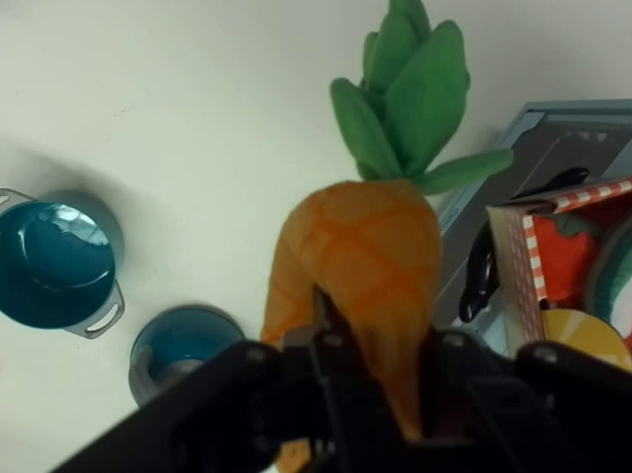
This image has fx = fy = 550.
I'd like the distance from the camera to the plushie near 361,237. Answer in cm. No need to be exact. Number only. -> 15
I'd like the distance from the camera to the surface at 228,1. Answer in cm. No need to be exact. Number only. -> 50
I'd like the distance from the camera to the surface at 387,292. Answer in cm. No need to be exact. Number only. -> 14
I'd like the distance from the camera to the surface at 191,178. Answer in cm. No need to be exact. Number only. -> 53
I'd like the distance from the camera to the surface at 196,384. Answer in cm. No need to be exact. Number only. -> 11
